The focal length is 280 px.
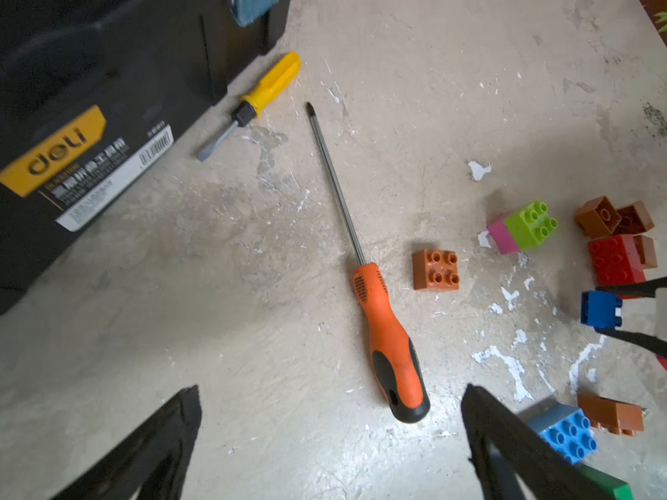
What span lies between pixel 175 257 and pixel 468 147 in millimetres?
300

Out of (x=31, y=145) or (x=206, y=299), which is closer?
(x=31, y=145)

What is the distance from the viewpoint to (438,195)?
0.913 feet

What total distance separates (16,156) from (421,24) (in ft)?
1.25

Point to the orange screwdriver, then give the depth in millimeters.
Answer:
[389, 338], 202 millimeters

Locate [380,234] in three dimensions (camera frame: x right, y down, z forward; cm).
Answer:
(4.2, -1.3, 25.1)

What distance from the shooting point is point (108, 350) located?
17.8 centimetres

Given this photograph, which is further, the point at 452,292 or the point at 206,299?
the point at 452,292

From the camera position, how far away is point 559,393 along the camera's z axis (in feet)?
0.88

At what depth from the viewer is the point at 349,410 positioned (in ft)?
0.69

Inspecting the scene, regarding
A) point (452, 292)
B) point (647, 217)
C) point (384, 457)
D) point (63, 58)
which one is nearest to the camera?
point (63, 58)

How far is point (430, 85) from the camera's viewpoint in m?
0.31

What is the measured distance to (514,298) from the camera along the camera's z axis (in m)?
0.28

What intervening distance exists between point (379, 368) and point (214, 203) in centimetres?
17.0

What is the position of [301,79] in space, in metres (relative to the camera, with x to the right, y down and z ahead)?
(-0.030, -0.151, 0.262)

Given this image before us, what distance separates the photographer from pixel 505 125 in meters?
0.33

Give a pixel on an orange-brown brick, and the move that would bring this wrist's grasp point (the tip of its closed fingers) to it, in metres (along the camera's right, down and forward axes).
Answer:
[435,269], offset (0.085, -0.034, 0.140)

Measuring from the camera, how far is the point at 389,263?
0.25 metres

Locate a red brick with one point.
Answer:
(613, 260)

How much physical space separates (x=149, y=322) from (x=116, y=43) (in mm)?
148
